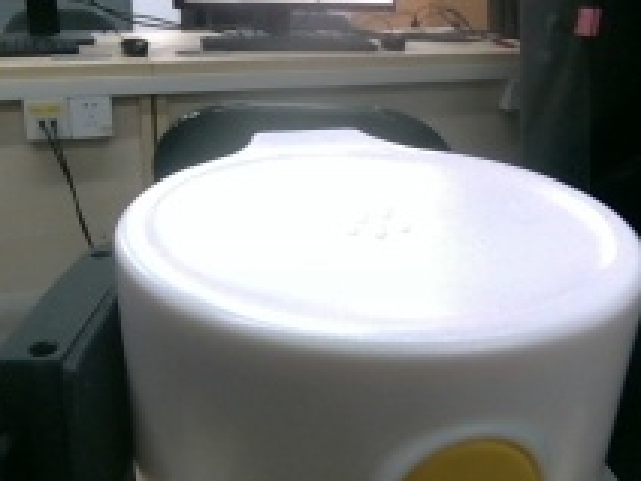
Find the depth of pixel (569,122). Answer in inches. Depth: 56.0 inches.
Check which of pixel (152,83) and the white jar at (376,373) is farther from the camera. Pixel (152,83) is further.
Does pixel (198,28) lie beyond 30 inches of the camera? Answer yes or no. Yes
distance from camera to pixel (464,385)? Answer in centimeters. The depth is 5.9 centimeters.
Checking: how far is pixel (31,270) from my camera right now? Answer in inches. About 56.0 inches.
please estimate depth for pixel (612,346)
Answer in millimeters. Around 67 millimeters.
